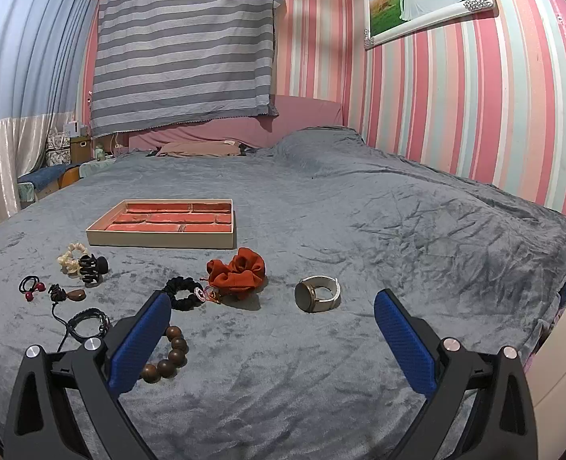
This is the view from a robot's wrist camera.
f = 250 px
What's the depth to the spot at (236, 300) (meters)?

0.351 meters

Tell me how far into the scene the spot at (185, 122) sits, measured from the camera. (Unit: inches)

73.9 inches

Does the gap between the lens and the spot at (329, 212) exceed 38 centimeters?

Yes

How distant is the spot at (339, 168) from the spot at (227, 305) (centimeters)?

80.5 centimeters

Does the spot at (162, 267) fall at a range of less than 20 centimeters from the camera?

No

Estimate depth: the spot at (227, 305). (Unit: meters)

0.336 meters

